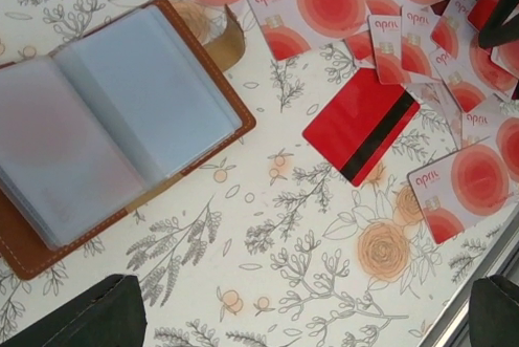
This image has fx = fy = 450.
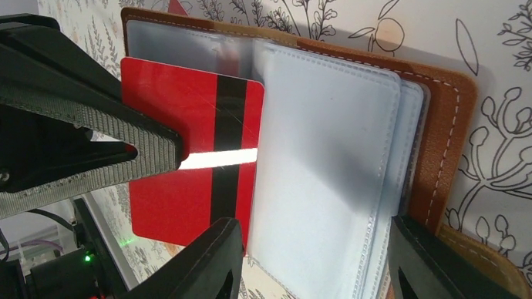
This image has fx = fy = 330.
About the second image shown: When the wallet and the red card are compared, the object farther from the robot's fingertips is the red card.
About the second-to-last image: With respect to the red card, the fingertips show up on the left side of the frame.
